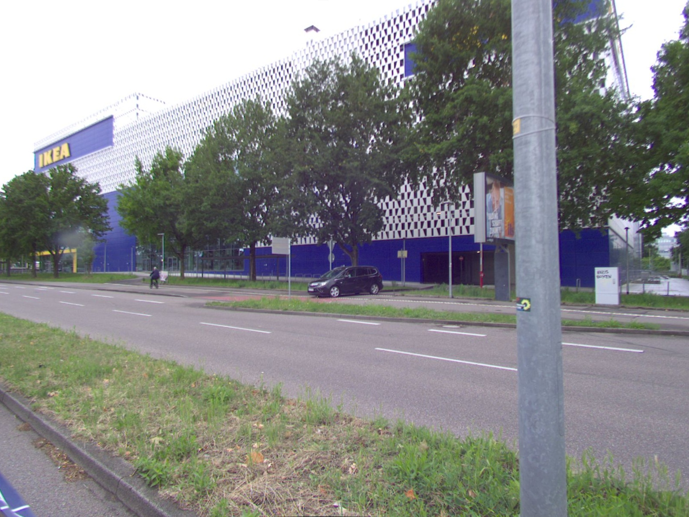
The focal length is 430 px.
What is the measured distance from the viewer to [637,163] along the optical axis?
20376mm

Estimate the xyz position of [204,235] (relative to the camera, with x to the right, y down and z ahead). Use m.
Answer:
(-13.58, -2.12, 40.99)

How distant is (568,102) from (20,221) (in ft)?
215

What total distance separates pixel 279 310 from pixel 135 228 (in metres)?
31.9

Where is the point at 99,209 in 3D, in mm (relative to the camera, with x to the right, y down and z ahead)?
(-33613, -6497, 57506)

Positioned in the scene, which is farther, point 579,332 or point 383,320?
point 383,320

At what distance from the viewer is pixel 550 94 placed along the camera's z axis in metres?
1.93

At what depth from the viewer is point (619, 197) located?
22780 mm

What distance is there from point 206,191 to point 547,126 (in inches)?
1453

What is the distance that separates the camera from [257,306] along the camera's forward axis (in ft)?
54.2

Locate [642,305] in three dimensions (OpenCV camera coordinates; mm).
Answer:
(11520, 1756, 17180)

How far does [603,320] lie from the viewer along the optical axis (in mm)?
11962

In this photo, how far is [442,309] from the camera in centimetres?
1631

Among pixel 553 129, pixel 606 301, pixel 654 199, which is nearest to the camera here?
pixel 553 129

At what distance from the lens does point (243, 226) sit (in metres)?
40.4

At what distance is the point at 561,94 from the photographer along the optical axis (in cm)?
191

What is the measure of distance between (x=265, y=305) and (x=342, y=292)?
256 inches

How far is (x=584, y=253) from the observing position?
3518 cm

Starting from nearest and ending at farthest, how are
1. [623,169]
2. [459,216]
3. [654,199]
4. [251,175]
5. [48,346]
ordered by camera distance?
[48,346] < [654,199] < [623,169] < [251,175] < [459,216]

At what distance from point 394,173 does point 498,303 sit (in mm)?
12033

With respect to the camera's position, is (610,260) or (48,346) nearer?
(48,346)

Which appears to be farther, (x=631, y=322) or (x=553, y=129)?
(x=631, y=322)

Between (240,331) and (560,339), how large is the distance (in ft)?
24.4
